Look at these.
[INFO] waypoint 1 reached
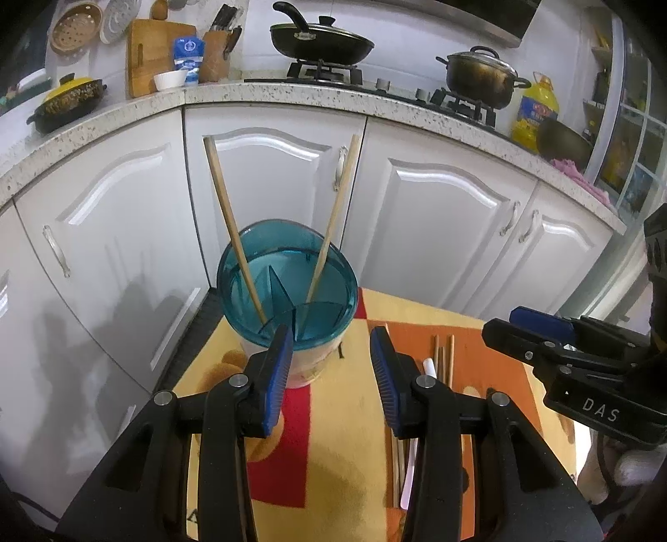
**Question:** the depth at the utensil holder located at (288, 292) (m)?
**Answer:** The camera sees the utensil holder located at (288, 292) at a depth of 0.264 meters.

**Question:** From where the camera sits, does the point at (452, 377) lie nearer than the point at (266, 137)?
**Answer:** Yes

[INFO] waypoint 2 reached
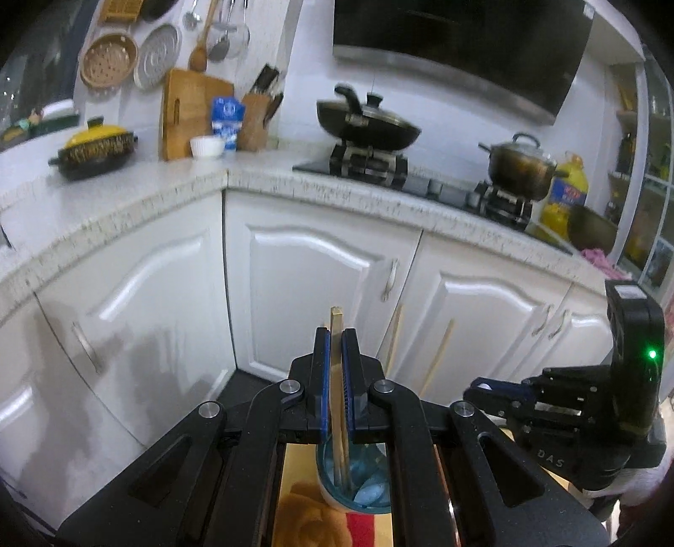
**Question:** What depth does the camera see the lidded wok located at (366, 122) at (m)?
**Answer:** The estimated depth of the lidded wok located at (366, 122) from the camera is 0.553 meters.

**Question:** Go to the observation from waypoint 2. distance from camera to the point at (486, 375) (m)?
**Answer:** From the look of it, the point at (486, 375) is 0.648 meters from the camera.

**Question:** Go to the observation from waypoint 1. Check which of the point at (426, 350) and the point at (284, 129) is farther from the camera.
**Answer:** Between the point at (426, 350) and the point at (284, 129), the greater distance from the camera belongs to the point at (284, 129).

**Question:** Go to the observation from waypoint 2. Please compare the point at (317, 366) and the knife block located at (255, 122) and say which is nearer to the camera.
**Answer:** Checking the point at (317, 366) against the knife block located at (255, 122), the one with less depth is the point at (317, 366).

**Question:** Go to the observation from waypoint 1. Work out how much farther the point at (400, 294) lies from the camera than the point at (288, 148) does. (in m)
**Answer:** The point at (400, 294) sits deeper in the scene than the point at (288, 148), by 0.250 meters.

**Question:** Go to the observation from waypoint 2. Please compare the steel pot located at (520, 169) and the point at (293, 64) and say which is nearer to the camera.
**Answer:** Between the point at (293, 64) and the steel pot located at (520, 169), the nearer to the camera turns out to be the steel pot located at (520, 169).

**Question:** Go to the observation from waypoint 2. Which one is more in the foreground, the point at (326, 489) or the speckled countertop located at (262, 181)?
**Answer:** The nearer to the camera, of the point at (326, 489) and the speckled countertop located at (262, 181), is the point at (326, 489).

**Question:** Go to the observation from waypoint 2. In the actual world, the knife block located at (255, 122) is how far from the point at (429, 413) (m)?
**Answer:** The estimated distance from the point at (429, 413) to the knife block located at (255, 122) is 0.929 meters.

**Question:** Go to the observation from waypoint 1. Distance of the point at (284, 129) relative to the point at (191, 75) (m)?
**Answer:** The direct distance between the point at (191, 75) and the point at (284, 129) works out to 0.494 meters.

